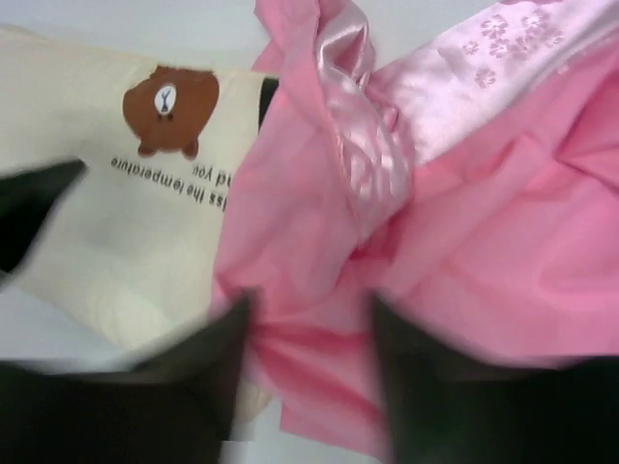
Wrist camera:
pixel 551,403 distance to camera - 1.3 inches
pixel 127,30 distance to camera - 16.9 inches
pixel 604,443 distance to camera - 1.2 inches
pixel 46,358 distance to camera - 18.9 inches
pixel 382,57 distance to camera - 12.8 inches
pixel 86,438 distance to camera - 1.5 inches
